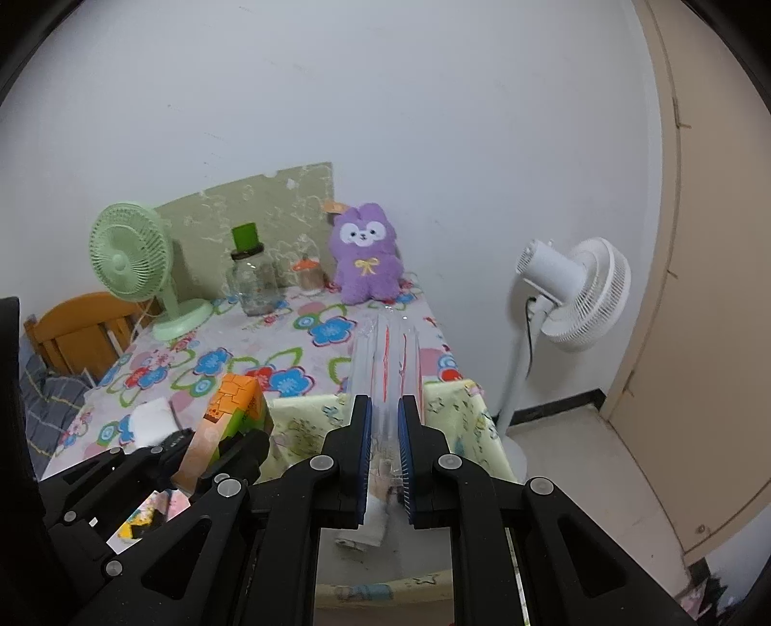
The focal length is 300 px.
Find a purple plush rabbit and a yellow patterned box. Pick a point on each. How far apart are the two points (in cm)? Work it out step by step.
Purple plush rabbit: pixel (362, 242), depth ≈ 57.0 cm
Yellow patterned box: pixel (236, 407), depth ≈ 13.2 cm
Difference across the image ≈ 21.5 cm
Depth difference = 57.0 − 13.2 = 43.8 cm
Distance = √(difference across the image² + depth difference²) = √(21.5² + 43.8²) = 48.8 cm
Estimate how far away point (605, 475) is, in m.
0.827
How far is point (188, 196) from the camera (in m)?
0.560
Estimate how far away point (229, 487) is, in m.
0.062
